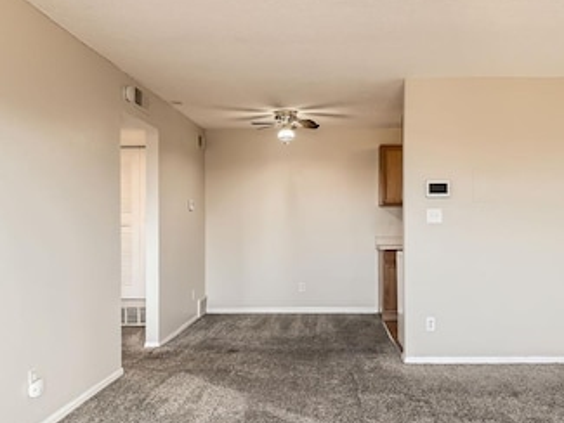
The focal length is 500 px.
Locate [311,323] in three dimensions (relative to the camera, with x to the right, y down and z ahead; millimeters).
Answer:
(378, 1348, 5939)

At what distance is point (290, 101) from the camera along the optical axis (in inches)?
202

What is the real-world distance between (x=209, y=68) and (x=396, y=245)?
11.2 ft

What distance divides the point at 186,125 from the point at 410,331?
3522mm

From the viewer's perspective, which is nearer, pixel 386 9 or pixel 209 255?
pixel 386 9

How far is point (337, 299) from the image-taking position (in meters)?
6.68

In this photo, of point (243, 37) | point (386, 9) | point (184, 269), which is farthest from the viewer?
point (184, 269)

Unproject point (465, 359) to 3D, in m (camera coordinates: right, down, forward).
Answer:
(1.57, 1.26, 4.03)

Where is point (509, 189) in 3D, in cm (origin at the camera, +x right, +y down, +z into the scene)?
(193, -18, 404)

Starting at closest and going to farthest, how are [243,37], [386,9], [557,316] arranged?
[386,9], [243,37], [557,316]

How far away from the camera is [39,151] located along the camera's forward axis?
9.93 feet

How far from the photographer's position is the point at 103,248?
3.77 meters

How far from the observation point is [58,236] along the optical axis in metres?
3.20

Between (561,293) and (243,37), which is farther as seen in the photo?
(561,293)

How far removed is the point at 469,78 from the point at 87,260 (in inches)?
128

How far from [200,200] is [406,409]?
4.27 metres

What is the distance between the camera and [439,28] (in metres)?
3.07

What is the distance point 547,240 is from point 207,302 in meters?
4.36

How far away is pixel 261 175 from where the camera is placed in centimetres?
682

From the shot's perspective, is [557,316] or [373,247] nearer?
[557,316]

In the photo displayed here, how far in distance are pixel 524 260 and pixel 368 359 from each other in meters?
1.58

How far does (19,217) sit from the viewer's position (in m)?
2.85

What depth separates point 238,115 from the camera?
5834mm
